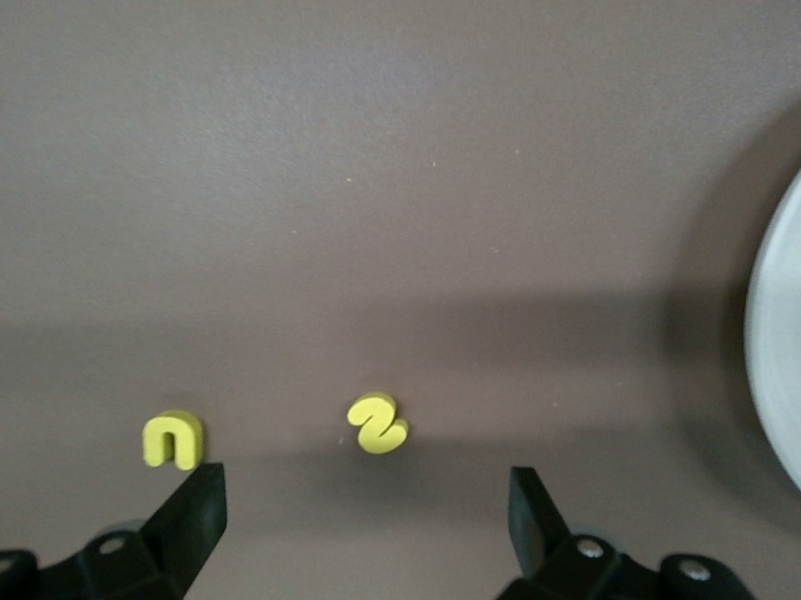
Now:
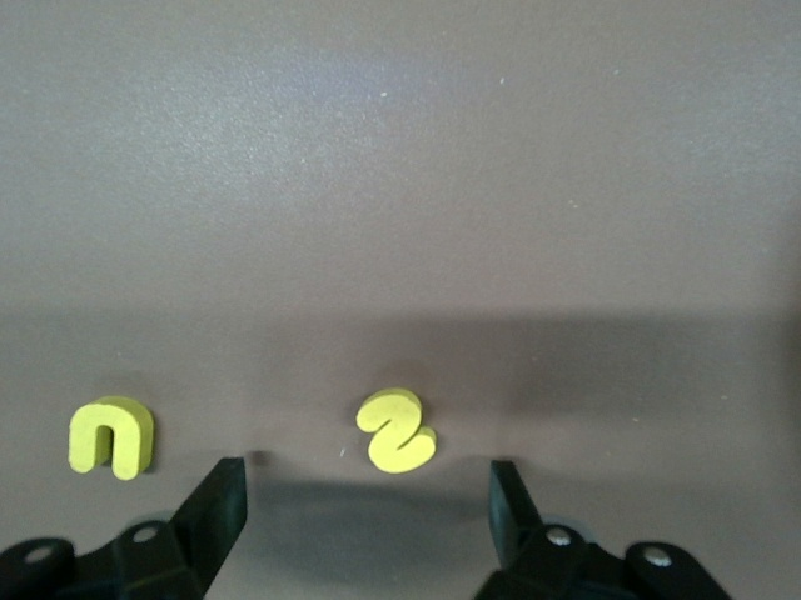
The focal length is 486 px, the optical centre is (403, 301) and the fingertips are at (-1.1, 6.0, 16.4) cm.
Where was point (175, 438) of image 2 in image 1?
[220, 437]
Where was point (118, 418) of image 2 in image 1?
[177, 426]
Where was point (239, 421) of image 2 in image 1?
[265, 421]
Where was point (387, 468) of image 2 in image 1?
[372, 450]
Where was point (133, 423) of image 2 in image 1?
[188, 429]
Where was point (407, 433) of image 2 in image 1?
[385, 424]
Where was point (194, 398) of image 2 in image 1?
[231, 407]
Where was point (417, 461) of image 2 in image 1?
[394, 444]
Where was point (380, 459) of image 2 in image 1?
[367, 445]
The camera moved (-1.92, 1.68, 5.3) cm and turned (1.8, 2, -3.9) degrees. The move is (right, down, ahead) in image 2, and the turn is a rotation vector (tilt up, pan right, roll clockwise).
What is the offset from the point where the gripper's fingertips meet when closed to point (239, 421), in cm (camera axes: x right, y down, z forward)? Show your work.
Match in image 1: (265, 421)
Lens distortion: small
Without the rotation = (265, 421) rotated by (-1.8, -2, 3.9) degrees = (237, 428)
Parallax in y = 428 - 421 = 7 px, too small to triangulate
Estimated depth ≈ 15.7 cm
Right of the camera = (x - centre x) × depth / focal length = (239 - 403) × 15.7 / 486 = -5.3 cm
Down from the camera = (y - centre y) × depth / focal length = (421 - 301) × 15.7 / 486 = 3.9 cm
From the fingertips = (right, down, depth) - fingertips = (-5.3, 3.9, 15.7) - (-1.1, 6.0, 16.4) = (-4.2, -2.1, -0.7) cm
Between the fingers? no
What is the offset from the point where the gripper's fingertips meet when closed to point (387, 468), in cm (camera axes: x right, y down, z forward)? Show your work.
Match in image 1: (372, 450)
Lens distortion: small
Without the rotation = (372, 450) rotated by (-1.8, -2, 3.9) degrees = (344, 464)
Parallax in x = 344 - 387 = -43 px
Pixels from centre = 344 - 403 = -59 px
Depth = (focal length × move right - pixels from centre × move ahead) / parallax = (486 × (-1.92) - (-59) × 5.3) / (-43) = (-933.12 - (-312.7)) / (-43) = -620.42 / (-43) = 14.4 cm
Right of the camera = (x - centre x) × depth / focal length = (387 - 403) × 14.4 / 486 = -0.5 cm
Down from the camera = (y - centre y) × depth / focal length = (468 - 301) × 14.4 / 486 = 4.9 cm
From the fingertips = (right, down, depth) - fingertips = (-0.5, 4.9, 14.4) - (-1.1, 6.0, 16.4) = (0.6, -1.1, -2.0) cm
Between the fingers? maybe
